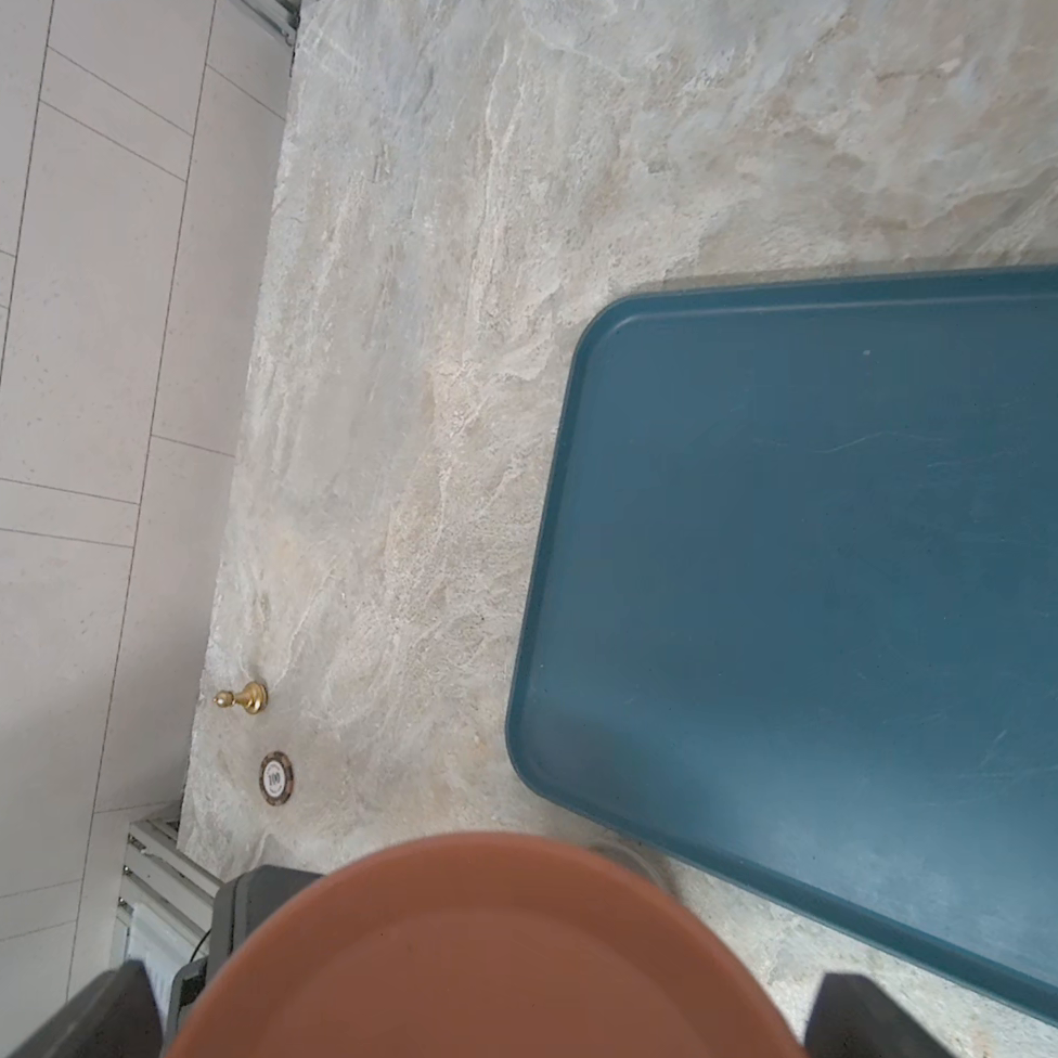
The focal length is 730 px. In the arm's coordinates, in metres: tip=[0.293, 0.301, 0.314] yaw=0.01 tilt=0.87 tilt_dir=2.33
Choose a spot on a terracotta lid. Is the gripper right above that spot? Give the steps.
Terracotta lid: pixel (478, 1021)
Going straight down, the gripper lands at: (482, 1006)
Offset right in the image: about 0.010 m
Offset up in the image: about 0.005 m (measured in the arm's xy plane; from this camera angle, the point appears below the landing spot)
Image right, in the arm's axes = (cos(yaw), sin(yaw)) = (cos(0.01), sin(0.01)) = (1.000, 0.010)
Image up, in the arm's axes = (-sin(yaw), cos(yaw)) = (-0.010, 1.000)
Move = offset right * image right + offset up * image up = 0.010 * (1.000, 0.010) + 0.005 * (-0.010, 1.000) = (0.010, 0.005) m
New position = tip + move = (0.293, 0.301) + (0.010, 0.005) = (0.303, 0.306) m
Distance to move = sqrt(0.010^2 + 0.005^2) = 0.011 m
Lined up (within 0.02 m)? 0.011 < 0.02, so yes
